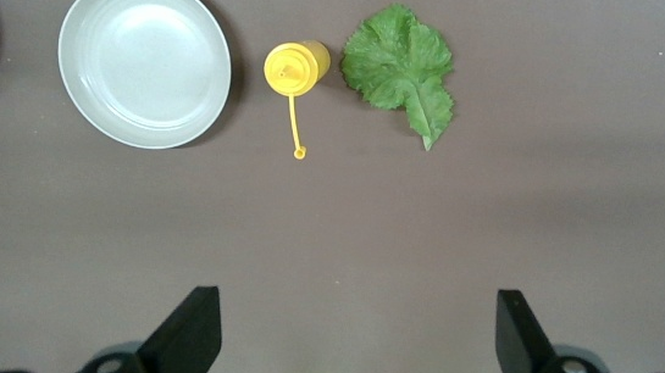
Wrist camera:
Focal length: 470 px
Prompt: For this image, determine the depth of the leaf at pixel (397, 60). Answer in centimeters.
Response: 54.3 centimetres

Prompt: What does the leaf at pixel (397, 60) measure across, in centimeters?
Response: 14.0 centimetres

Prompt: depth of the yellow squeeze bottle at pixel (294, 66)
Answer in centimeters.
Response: 40.7 centimetres

